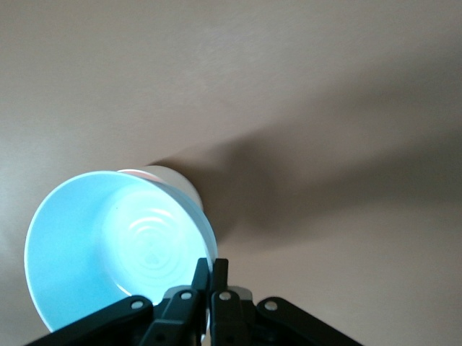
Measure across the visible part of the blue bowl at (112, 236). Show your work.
Real size ≈ 11.1 cm
Edges: (24, 263), (204, 217)
Size in the image = √((204 - 24)² + (263 - 217)²) = 186 px
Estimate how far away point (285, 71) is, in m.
0.237
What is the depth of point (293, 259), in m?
0.299
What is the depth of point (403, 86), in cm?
21.5
